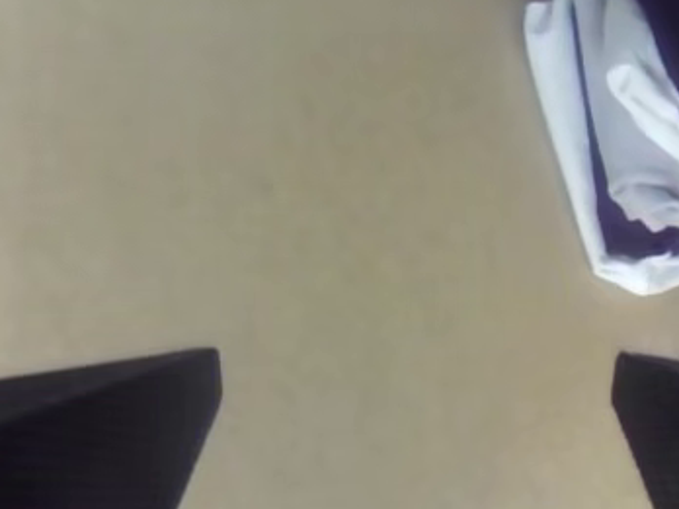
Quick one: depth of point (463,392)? That's 335 millimetres.
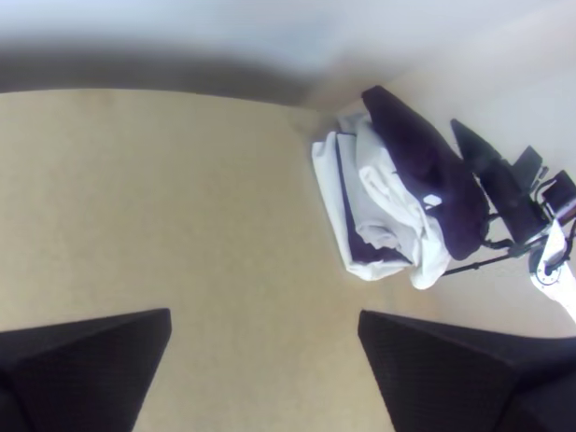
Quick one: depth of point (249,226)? That's 343 millimetres.
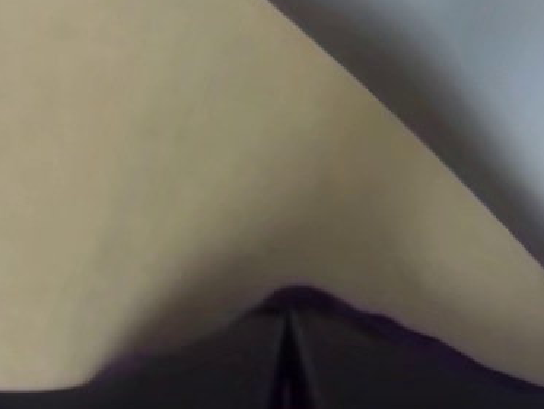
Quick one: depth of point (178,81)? That's 200 millimetres.
